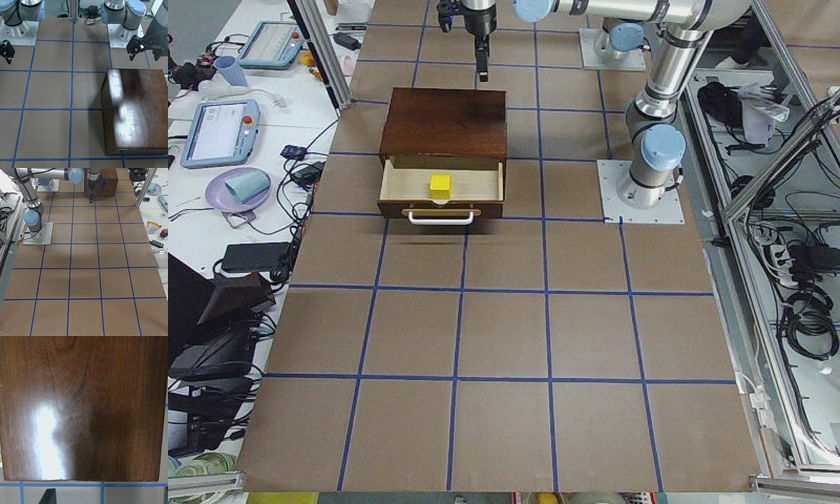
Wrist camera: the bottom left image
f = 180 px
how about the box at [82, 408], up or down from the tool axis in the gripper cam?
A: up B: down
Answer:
A
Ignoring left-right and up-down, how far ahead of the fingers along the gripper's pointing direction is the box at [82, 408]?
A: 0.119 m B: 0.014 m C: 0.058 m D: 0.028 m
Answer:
A
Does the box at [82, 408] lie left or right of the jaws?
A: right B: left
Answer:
B
